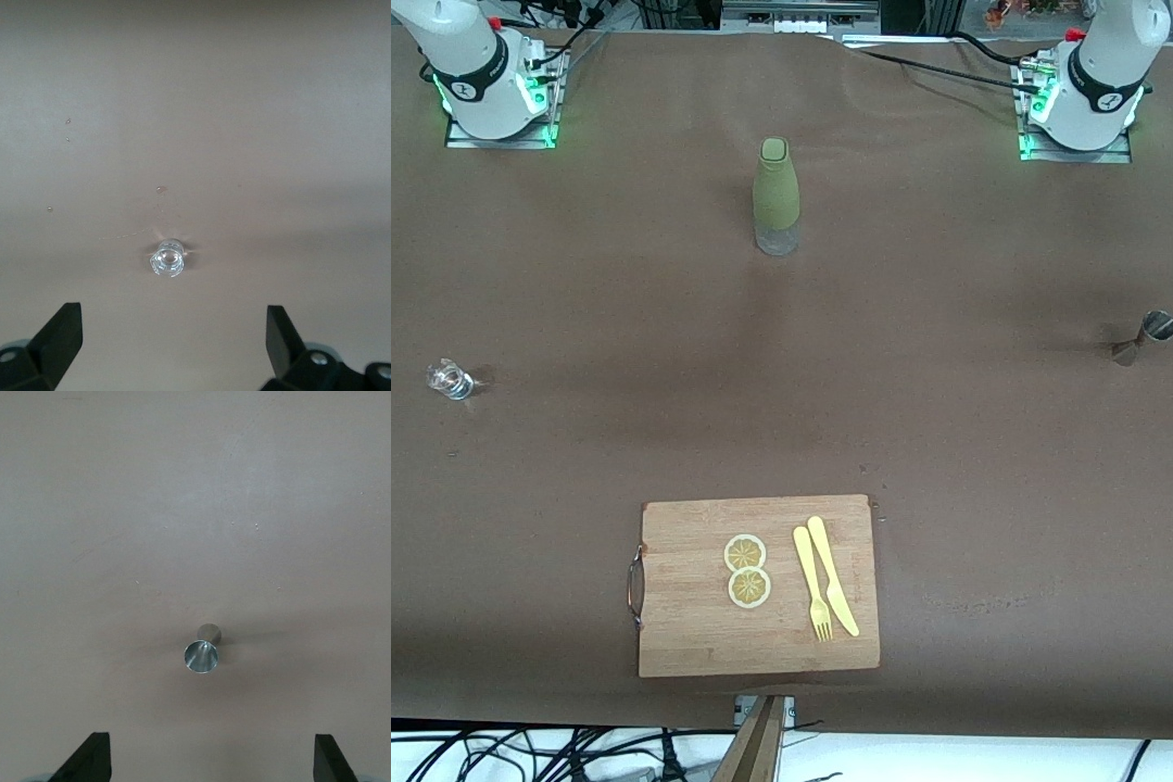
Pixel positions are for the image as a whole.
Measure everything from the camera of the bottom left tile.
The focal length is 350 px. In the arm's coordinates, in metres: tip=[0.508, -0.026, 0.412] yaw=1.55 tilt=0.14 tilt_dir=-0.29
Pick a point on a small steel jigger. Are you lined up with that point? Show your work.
Small steel jigger: pixel (202, 652)
Going straight down, the gripper lands at: (239, 591)
Error right in the image ≈ -0.052 m
Error up in the image ≈ -0.071 m
Image right, in the arm's axes = (cos(yaw), sin(yaw)) = (cos(1.55), sin(1.55)) = (0.021, 1.000)
Image up, in the arm's axes = (-sin(yaw), cos(yaw)) = (-1.000, 0.021)
Move = error right × image right + error up × image up = -0.052 × (0.021, 1.000) + (-0.071) × (-1.000, 0.021) = (0.070, -0.053) m
New position = tip + move = (0.508, -0.026) + (0.070, -0.053) = (0.578, -0.079) m
Distance to move = √(0.070² + (-0.053)²) = 0.088 m
Lined up (within 0.02 m)? 0.088 ≥ 0.02, so no
